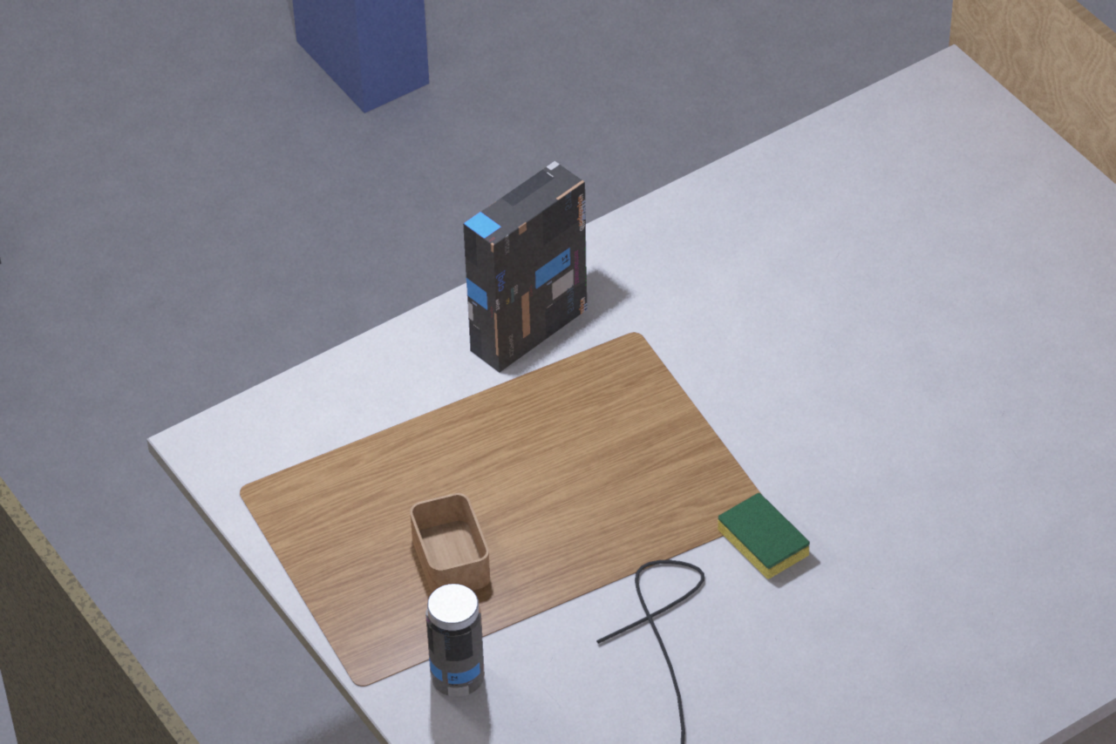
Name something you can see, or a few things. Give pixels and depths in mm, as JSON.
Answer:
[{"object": "box", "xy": [526, 266], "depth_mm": 4207}, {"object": "bin", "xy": [450, 543], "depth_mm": 4099}]

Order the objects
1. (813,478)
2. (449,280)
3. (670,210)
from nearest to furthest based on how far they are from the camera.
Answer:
(813,478) → (670,210) → (449,280)

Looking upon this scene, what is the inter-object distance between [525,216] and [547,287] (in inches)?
5.62

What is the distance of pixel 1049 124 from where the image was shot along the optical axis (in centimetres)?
459.5

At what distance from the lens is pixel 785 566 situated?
4058 mm

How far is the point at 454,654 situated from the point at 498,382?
1.709 ft

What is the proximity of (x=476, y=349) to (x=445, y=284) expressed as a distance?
1376 mm

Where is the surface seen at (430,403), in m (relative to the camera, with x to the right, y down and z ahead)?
(-0.165, 0.041, 4.266)

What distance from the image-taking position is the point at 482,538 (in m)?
4.039

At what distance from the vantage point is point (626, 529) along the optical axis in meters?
4.113

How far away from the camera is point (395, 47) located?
19.381ft

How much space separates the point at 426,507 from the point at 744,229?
0.669 m

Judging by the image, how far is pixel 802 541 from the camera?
13.322 ft

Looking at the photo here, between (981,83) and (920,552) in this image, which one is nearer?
(920,552)

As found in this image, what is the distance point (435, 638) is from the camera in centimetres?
386.7

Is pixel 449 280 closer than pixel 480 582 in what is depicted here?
No

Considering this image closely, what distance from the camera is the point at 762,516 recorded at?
4089mm

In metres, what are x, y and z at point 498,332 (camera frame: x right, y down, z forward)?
(-0.077, -0.051, 4.244)
